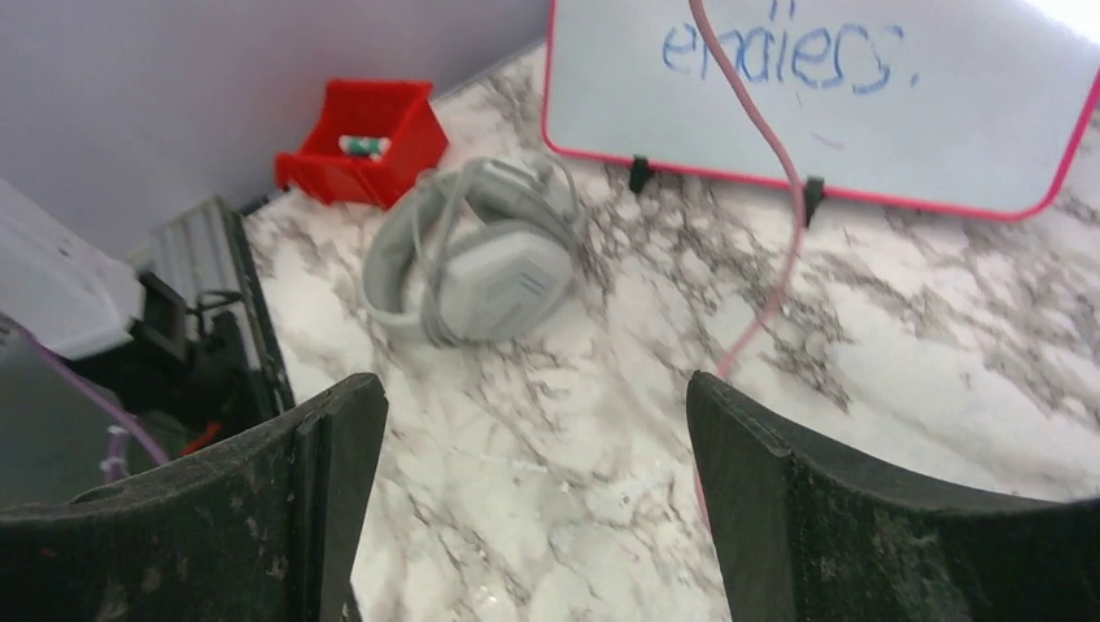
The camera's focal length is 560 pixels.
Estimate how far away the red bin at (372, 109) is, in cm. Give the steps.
True size ~ 17.0 cm
Edge pixels: (304, 142), (447, 146)
Size in the image = sqrt((447 - 304)**2 + (146 - 142)**2) = 143 px
Depth = focal length * true size / size in the image = 560 * 17.0 / 143 = 66.6 cm
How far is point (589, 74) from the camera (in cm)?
52.7
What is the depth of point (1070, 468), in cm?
35.0
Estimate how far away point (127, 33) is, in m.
0.537
